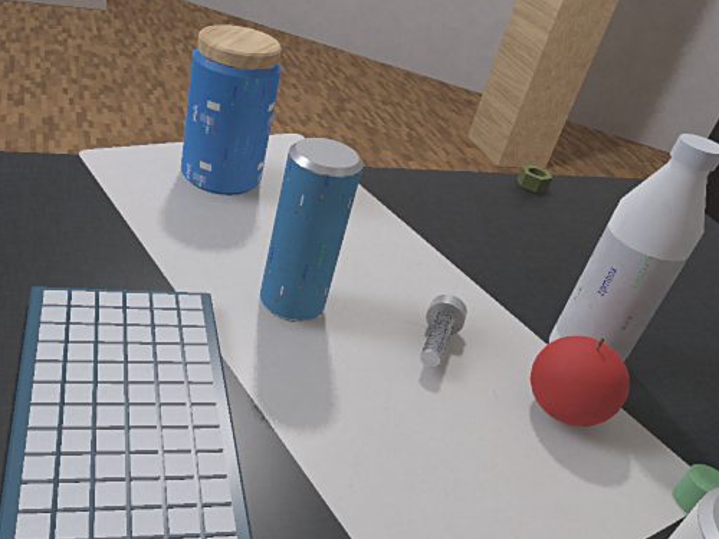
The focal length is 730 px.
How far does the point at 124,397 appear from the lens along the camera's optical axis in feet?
1.438

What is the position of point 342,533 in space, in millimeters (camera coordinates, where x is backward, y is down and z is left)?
(-415, 151, 10)

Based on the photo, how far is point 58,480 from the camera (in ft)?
1.237

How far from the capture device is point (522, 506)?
469 millimetres

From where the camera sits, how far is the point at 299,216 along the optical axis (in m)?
0.513

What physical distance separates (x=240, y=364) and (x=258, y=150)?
9.97 inches

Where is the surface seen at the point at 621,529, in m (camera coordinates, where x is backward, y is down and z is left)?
(-0.474, 0.164, -0.163)

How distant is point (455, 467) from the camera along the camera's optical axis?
48.1cm

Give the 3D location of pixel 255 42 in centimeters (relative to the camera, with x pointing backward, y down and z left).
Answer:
(-65.6, -20.3, 9.4)

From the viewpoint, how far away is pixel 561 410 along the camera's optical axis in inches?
20.49

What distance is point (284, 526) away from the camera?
1.340 ft

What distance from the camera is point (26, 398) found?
1.369ft

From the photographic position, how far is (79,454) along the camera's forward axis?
0.395 metres
